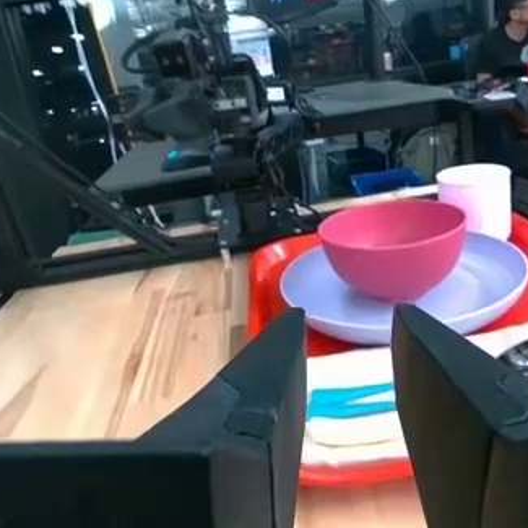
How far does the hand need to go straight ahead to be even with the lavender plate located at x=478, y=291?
37.2 centimetres
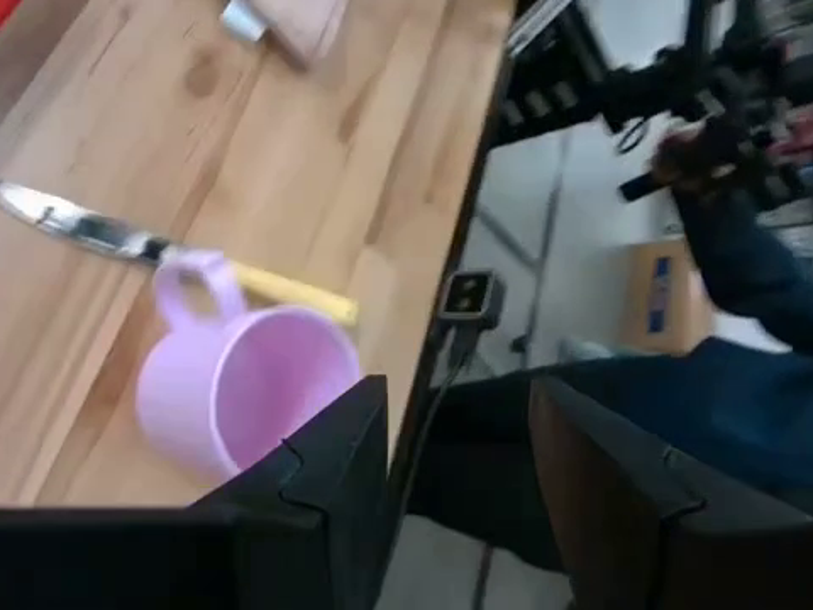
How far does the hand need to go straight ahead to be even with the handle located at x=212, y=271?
13.9 centimetres
